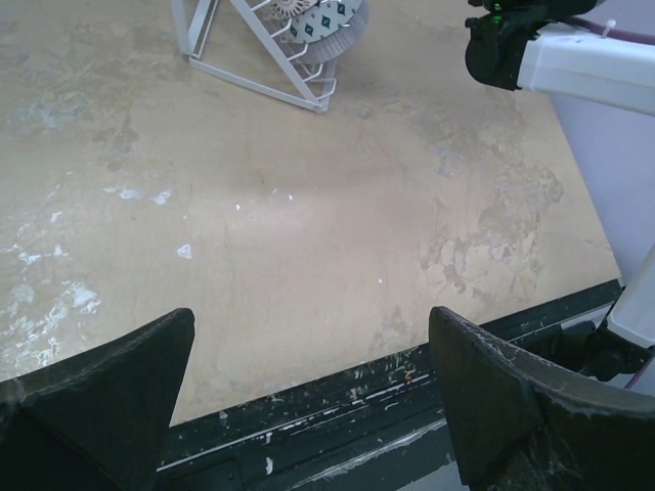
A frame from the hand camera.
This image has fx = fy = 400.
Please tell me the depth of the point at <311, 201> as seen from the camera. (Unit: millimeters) Around 537mm
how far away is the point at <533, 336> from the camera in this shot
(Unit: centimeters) Around 62.9cm
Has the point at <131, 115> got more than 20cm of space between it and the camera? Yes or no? Yes
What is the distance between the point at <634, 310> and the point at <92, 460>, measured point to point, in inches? Around 22.3in
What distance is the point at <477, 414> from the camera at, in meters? Around 0.101m
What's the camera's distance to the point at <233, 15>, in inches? Around 22.6in
